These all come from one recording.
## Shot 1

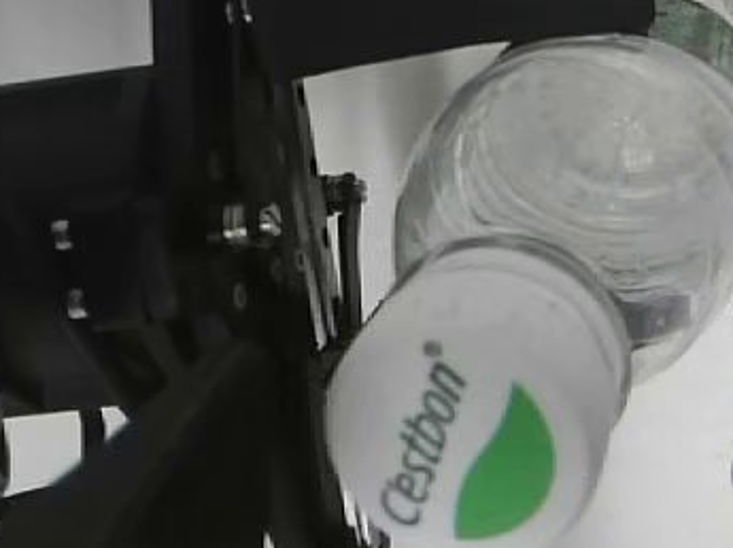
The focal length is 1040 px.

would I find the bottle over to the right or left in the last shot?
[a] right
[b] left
a
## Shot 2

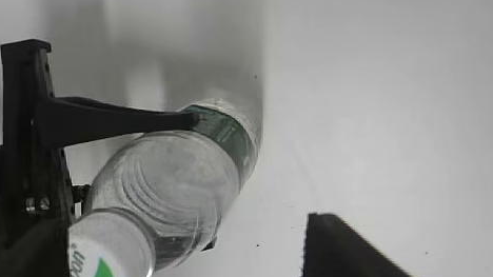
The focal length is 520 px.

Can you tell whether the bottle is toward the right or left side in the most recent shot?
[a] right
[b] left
b
